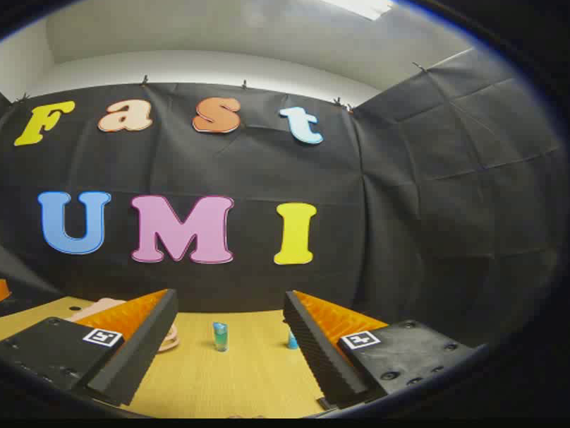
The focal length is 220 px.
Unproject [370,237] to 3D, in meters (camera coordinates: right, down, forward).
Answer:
(0.417, 0.119, 0.944)

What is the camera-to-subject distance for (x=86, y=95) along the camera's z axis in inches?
16.94

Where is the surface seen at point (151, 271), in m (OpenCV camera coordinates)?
(-0.466, 0.238, 0.630)

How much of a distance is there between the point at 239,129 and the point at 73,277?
0.996 meters

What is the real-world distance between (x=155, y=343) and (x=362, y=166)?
108.8 centimetres

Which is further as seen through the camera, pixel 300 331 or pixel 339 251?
pixel 339 251

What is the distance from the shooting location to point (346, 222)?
3.071 feet

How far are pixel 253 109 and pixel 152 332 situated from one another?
0.937 m

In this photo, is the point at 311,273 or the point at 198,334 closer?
the point at 198,334

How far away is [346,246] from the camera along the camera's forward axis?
3.068ft

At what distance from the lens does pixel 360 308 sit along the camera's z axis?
0.906 metres

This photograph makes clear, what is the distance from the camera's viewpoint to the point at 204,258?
2.303 ft

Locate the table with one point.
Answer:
(236, 386)

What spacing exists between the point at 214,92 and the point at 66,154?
70.4cm

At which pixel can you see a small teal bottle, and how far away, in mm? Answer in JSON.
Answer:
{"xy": [220, 336], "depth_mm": 448}

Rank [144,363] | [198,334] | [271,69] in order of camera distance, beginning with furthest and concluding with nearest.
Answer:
1. [271,69]
2. [198,334]
3. [144,363]

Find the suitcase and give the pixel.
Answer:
[94,308]

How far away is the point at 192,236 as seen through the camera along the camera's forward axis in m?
0.689

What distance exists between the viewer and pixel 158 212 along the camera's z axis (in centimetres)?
64.0

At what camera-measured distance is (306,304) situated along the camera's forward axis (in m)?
0.123
